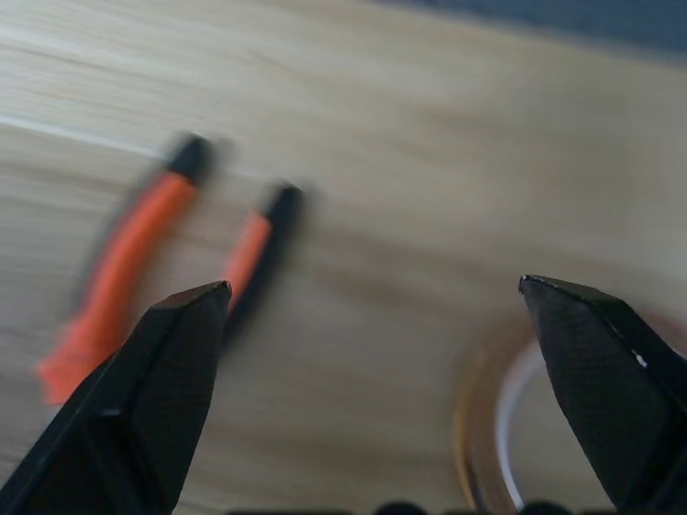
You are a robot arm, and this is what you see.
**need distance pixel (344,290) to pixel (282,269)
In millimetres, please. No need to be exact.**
25

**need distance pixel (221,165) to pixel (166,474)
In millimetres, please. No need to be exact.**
135

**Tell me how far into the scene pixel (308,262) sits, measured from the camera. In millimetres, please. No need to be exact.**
167

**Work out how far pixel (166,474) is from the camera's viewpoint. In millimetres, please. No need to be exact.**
69

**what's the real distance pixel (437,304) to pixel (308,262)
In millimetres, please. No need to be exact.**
53

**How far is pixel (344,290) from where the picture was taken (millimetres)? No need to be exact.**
164

